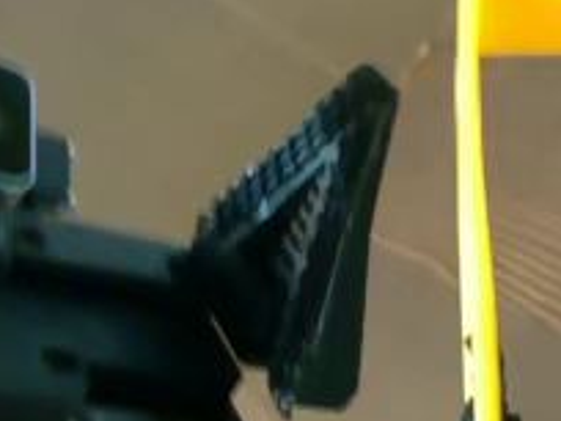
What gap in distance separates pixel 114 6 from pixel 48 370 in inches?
27.72

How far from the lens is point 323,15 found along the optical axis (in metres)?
0.913

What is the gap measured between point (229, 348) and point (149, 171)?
0.663 metres

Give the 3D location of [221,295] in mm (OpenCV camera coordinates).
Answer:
(-14, 22, 240)

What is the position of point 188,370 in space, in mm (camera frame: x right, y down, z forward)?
(-21, 38, 219)

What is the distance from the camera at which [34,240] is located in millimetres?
221

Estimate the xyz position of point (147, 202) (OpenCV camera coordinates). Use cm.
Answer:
(-12.0, -0.7, 89.2)

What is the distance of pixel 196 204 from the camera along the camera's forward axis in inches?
35.79

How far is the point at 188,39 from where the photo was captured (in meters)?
0.876

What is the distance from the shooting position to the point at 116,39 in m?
0.857

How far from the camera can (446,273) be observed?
28.81 inches

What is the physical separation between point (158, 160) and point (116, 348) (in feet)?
2.259

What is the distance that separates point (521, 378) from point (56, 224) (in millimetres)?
439

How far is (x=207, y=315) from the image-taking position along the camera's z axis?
0.243 meters

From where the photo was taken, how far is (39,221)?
0.230 meters

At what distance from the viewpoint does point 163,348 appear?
220mm

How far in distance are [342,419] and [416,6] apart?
0.442 m
